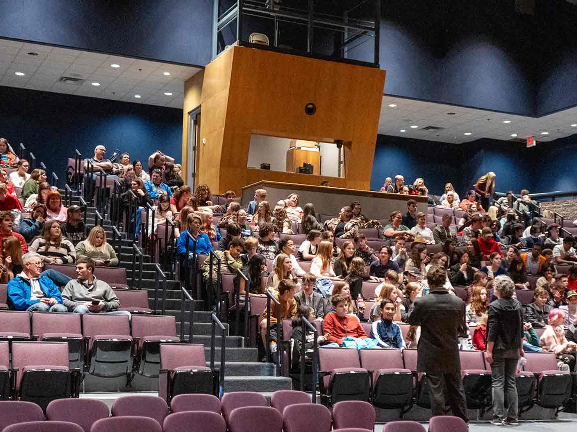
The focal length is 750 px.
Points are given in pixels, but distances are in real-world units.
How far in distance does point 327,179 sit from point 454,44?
519 centimetres

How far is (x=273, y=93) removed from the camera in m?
14.8

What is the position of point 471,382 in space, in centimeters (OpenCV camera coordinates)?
(176, 160, 722)

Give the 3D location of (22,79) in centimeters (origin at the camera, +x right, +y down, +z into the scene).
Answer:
(-585, -302, 1679)

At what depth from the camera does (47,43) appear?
14.2 m

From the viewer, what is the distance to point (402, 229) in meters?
12.2

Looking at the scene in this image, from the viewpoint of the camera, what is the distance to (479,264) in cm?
1095

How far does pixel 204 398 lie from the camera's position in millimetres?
5041

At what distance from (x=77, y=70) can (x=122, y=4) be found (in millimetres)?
1954

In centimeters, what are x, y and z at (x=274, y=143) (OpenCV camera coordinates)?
(-31, -166, 1722)

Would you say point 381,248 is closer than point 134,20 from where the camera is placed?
Yes

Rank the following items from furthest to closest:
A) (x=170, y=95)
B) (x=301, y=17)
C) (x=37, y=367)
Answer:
(x=170, y=95) → (x=301, y=17) → (x=37, y=367)

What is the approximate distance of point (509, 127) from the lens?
65.0 feet

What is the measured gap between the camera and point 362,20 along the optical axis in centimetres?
1528

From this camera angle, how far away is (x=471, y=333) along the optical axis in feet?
28.1

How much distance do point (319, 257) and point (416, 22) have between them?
10217 millimetres

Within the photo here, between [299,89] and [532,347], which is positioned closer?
[532,347]

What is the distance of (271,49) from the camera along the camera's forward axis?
1461 centimetres

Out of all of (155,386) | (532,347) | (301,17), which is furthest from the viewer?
(301,17)

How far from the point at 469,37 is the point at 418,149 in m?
4.77

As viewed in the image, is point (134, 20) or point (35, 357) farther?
point (134, 20)

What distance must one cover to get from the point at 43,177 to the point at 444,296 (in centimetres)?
708

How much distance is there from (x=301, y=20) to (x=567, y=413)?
942 cm
